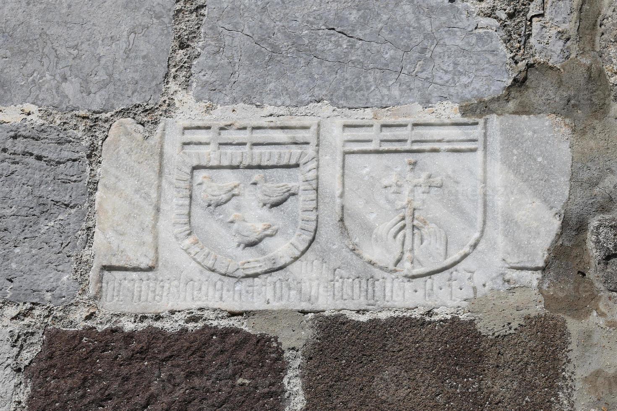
Between the weathered stone block located at <359, 205> and the carved cross located at <412, 204>, who has larger size in reality?
The weathered stone block
Can you estimate how wide the shield with cross located at <411, 193> actually is? Roughly is fine.
26 cm
What's the distance to the carved cross located at <412, 204> from the camera position? Roughly is fine.
119 cm
What's the minimum gripper opening that fits around the shield with birds located at <249, 197>? Roughly is fine.
28 cm
Could you tell me whether the carved border trim located at <245, 162> would fit into a gap 38 cm wide?
Yes
What's the distance from my viewpoint to the carved border trim located at <245, 162>? Roughly is fine.
121 cm
